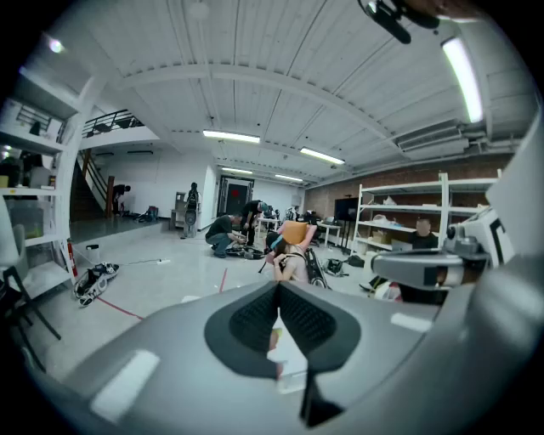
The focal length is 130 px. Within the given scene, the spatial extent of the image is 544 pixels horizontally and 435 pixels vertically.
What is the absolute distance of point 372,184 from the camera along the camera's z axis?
3.097m

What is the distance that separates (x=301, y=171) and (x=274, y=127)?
2.949 meters

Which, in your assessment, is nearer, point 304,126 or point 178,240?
point 304,126

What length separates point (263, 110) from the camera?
6.333 ft

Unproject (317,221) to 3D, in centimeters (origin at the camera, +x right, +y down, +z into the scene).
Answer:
(168.8, 17.1, 494.9)

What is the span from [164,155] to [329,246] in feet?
21.101

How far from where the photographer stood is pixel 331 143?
8.872 feet

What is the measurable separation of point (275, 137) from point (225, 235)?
2552 millimetres

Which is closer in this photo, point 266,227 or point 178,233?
point 178,233

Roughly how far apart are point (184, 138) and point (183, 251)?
3149 millimetres

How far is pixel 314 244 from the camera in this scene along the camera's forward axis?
14.003 ft

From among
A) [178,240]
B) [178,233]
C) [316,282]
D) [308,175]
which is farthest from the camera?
[308,175]

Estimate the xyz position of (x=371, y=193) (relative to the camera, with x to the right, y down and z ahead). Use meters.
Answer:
(2.552, -0.634, 2.916)

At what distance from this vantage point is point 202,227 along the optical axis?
4.099 meters

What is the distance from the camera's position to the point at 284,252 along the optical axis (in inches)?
49.97

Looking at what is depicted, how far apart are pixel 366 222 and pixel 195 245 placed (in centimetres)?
407.4

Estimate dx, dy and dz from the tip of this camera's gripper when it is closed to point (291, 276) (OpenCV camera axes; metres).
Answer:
(0.147, 0.495, 0.998)

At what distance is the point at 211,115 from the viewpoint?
2062 mm

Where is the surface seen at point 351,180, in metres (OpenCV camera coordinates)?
(2.623, -1.258, 3.935)

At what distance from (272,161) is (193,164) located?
2779mm

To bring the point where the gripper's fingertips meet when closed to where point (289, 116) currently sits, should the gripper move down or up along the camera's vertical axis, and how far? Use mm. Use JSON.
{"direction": "up", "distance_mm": 1965}

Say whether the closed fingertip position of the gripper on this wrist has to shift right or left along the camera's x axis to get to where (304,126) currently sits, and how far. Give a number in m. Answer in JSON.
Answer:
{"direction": "right", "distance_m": 0.603}

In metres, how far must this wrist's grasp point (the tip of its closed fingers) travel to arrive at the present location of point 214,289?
1.628

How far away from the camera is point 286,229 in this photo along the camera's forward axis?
6.852ft

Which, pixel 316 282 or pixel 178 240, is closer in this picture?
pixel 316 282

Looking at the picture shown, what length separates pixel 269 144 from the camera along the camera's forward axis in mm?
3118

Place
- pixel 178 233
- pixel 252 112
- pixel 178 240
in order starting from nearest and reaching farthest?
pixel 252 112 < pixel 178 240 < pixel 178 233
